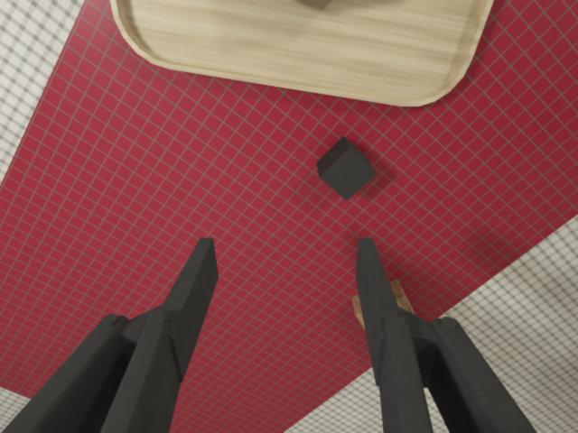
Is the point at (19, 93) farther from the camera than the point at (48, 298), or is it the other way around? point at (48, 298)
Farther one, the point at (212, 122) or the point at (63, 354)? point at (63, 354)
Find the depth of the cube at (345, 169). Use m. Leave out the unit. 0.232
Say which is more distant from the camera: the point at (359, 103) or the point at (8, 370). point at (8, 370)
